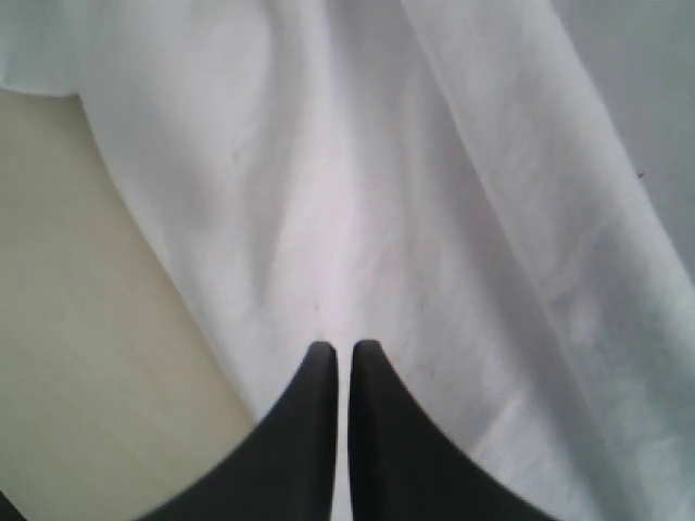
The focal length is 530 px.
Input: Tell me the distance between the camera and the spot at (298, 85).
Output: 0.175 metres
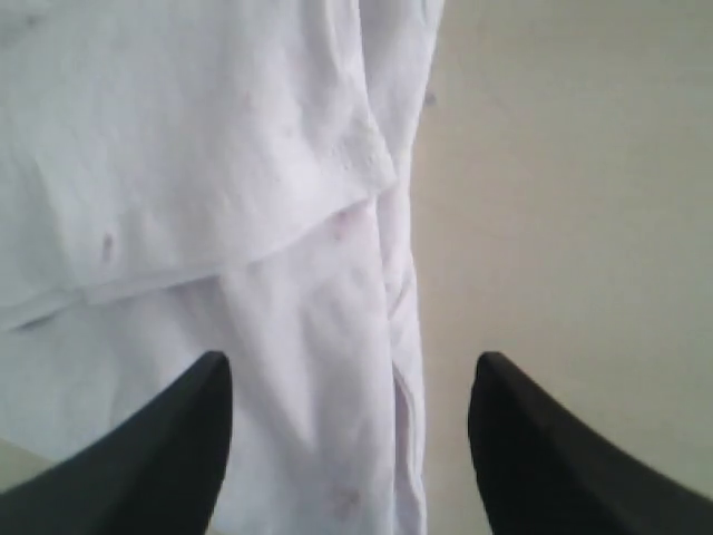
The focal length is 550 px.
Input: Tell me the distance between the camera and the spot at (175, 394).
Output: 0.093 metres
